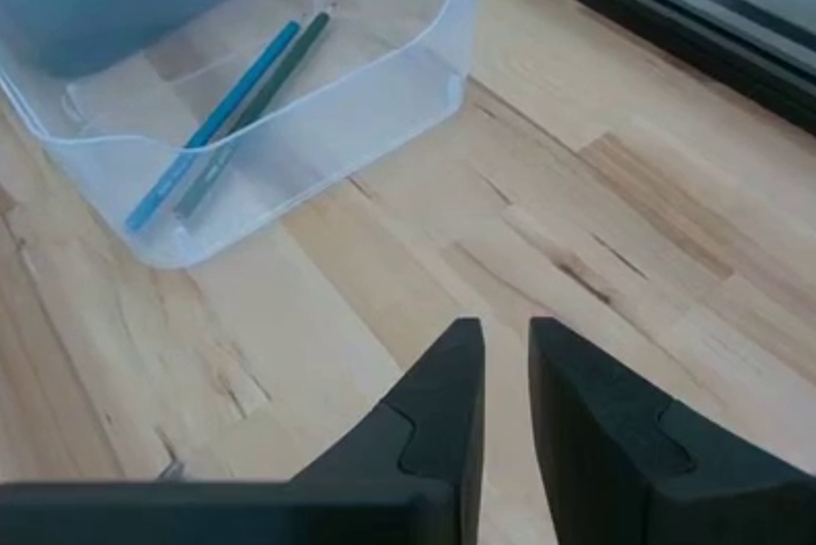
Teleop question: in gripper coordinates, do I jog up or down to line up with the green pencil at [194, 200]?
down
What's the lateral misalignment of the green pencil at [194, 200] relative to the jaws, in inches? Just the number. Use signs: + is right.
-4.2
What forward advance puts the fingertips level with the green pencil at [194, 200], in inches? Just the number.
6.0
